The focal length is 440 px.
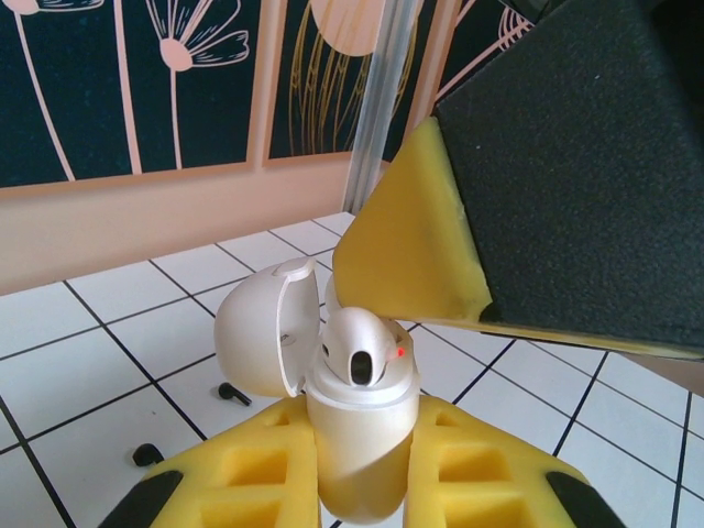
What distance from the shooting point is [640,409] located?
1.628ft

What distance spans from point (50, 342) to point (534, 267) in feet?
1.531

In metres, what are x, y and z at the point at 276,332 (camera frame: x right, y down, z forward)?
(-0.012, 0.011, 0.070)

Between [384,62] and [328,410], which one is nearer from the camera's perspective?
[328,410]

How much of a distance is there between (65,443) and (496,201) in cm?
37.7

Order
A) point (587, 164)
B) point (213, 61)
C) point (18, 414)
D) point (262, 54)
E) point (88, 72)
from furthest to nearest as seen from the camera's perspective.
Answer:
point (262, 54)
point (213, 61)
point (88, 72)
point (18, 414)
point (587, 164)

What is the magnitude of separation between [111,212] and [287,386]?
0.519 m

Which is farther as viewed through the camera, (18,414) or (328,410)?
(18,414)

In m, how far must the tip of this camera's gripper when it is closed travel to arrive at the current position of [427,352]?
0.432

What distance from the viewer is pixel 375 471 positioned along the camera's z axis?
0.073 meters

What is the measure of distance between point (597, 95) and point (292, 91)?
0.641 m

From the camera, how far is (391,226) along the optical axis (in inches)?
3.10

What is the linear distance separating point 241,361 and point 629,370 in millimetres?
633

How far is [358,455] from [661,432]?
0.543 m

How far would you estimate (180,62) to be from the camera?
0.499 m

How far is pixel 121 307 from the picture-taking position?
469mm

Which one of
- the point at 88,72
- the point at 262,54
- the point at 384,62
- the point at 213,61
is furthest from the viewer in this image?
the point at 384,62

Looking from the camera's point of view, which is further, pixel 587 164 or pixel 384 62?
pixel 384 62

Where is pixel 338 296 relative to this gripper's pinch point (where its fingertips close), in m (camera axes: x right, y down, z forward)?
(-0.004, -0.028, 0.000)

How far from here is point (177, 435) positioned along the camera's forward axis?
0.348 m

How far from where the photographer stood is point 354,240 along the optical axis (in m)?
0.089

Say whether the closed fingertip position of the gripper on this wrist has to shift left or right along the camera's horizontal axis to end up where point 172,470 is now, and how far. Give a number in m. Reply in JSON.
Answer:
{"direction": "left", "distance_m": 0.028}

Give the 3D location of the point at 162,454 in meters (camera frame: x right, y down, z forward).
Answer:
(-0.144, 0.145, 0.331)

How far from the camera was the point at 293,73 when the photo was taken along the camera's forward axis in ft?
2.071

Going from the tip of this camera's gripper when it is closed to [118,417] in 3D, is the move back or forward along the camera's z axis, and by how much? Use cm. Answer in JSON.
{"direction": "forward", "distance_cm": 25.7}

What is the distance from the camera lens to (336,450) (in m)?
0.071

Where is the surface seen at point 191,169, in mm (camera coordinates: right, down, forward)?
(-208, -127, 570)
